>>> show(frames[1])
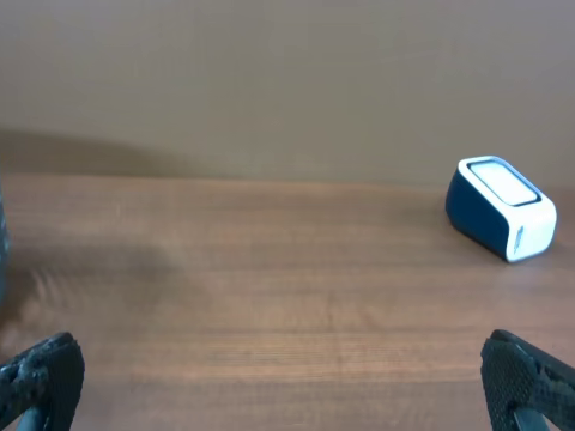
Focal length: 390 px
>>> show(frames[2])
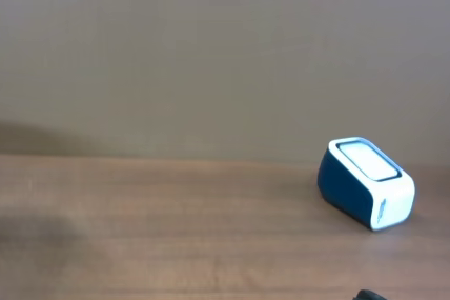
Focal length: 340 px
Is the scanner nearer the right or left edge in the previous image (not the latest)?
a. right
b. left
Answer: a. right
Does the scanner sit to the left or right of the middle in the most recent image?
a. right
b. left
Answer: a. right
